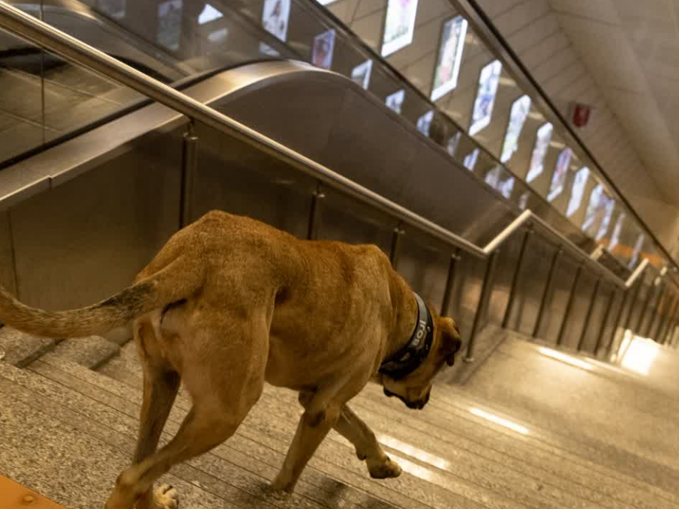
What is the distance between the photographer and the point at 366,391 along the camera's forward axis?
16.1 ft

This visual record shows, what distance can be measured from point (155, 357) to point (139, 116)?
5.42ft

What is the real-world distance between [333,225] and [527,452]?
1.73 m

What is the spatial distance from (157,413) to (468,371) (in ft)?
12.7

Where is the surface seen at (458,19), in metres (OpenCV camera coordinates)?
(0.72, -1.45, 6.42)

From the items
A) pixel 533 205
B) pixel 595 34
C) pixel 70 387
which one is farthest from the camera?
pixel 595 34

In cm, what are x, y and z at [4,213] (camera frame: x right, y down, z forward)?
(-106, -13, 313)

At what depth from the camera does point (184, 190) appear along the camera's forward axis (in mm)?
3639

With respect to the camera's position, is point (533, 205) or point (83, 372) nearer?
point (83, 372)

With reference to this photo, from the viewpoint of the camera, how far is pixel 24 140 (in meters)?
3.29

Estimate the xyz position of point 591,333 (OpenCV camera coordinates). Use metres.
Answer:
(2.37, 0.76, 10.00)

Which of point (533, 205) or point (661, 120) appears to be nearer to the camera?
point (533, 205)

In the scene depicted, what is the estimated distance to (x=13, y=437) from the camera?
2.56 meters

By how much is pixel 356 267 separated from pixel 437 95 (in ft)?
14.7

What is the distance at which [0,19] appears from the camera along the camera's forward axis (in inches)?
99.4

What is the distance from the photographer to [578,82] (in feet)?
50.2

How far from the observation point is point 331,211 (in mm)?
5528

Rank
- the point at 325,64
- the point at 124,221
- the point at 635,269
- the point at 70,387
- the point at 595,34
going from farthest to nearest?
the point at 595,34, the point at 635,269, the point at 325,64, the point at 124,221, the point at 70,387

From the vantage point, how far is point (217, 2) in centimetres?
435

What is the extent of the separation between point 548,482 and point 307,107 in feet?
7.02

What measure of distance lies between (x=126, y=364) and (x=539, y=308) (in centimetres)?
523

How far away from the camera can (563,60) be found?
1451 cm

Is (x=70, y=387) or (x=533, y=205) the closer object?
(x=70, y=387)
